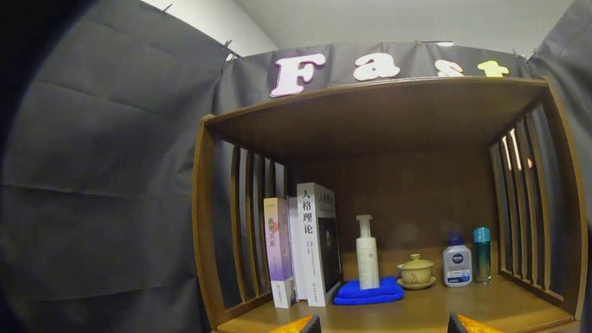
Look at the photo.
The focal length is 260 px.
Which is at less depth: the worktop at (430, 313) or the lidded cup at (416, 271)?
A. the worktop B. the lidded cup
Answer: A
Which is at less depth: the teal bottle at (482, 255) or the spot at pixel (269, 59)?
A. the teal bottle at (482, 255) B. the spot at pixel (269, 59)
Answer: A
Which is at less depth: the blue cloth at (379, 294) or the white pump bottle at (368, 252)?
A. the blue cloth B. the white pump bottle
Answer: A
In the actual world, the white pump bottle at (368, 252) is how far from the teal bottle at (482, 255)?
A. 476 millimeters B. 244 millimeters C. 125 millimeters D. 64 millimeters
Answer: B
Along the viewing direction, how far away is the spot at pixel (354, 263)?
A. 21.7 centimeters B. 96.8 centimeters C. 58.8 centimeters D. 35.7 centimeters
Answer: C
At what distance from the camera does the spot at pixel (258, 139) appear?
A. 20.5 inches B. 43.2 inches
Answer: A
